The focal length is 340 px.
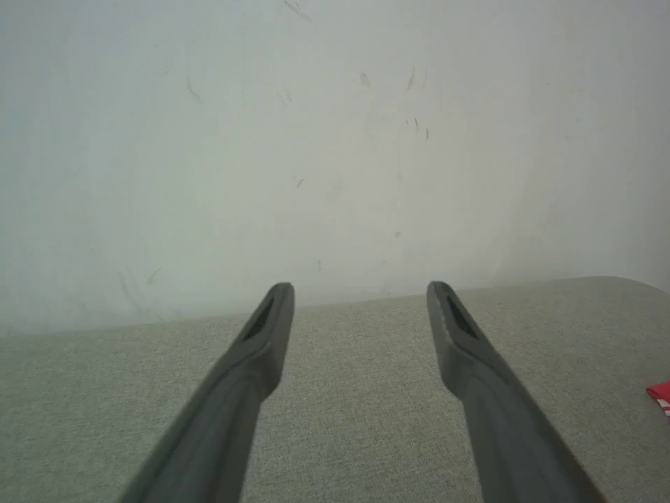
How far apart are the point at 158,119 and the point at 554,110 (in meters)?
0.561

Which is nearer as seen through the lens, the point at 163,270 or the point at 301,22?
the point at 301,22

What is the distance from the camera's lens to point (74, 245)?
1.509 ft

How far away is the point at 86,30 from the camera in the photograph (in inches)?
14.39

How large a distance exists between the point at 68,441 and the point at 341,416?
0.604ft

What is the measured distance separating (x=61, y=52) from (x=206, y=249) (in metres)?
0.263

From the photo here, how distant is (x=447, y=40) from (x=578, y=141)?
0.989 ft

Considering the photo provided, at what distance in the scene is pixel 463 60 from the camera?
44.7 cm

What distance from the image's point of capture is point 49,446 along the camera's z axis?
0.798 ft

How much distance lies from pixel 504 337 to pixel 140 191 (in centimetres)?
45.8

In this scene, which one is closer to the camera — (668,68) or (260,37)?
(260,37)

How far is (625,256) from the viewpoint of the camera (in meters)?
0.686

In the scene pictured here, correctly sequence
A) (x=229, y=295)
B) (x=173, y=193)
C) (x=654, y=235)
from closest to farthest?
1. (x=173, y=193)
2. (x=229, y=295)
3. (x=654, y=235)

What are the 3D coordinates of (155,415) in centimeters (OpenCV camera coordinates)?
(-12.8, 11.8, 26.4)

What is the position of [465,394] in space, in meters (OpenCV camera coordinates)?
(0.029, 0.031, 0.074)

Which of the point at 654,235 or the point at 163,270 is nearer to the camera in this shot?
the point at 163,270

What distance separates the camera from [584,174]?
569mm

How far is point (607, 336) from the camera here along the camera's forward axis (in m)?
0.356

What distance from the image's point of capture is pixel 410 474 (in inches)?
8.50

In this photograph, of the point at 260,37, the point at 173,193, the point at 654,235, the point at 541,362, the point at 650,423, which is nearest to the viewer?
the point at 650,423

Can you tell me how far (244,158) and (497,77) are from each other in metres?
0.371

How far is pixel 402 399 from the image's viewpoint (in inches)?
10.75

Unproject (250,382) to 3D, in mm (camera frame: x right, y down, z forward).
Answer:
(-18, 28, 77)
